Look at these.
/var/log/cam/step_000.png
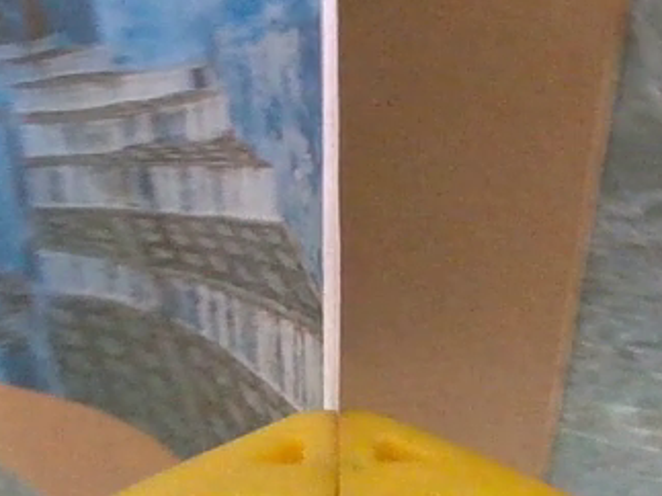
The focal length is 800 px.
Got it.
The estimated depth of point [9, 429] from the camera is 28.1 centimetres.
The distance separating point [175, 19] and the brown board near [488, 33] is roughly 7.8 centimetres.
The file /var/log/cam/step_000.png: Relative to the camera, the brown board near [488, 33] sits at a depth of 13.8 centimetres.
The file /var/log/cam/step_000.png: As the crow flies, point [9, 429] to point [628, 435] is 21.1 centimetres.
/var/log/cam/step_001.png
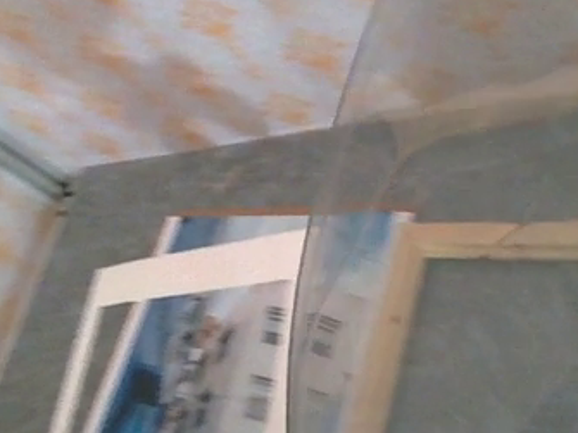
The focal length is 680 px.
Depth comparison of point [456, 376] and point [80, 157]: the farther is point [80, 157].
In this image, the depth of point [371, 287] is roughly 53.5 centimetres.
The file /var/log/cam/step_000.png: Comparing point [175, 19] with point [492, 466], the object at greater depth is point [175, 19].
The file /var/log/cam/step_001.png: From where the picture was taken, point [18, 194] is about 91.8 centimetres away.
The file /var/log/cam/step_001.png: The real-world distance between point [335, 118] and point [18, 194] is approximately 49.2 centimetres.
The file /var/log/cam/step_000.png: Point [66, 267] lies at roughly 23.3 centimetres from the camera.
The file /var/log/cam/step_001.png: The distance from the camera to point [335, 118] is 65.2 centimetres.
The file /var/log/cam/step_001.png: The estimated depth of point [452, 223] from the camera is 51.9 centimetres.
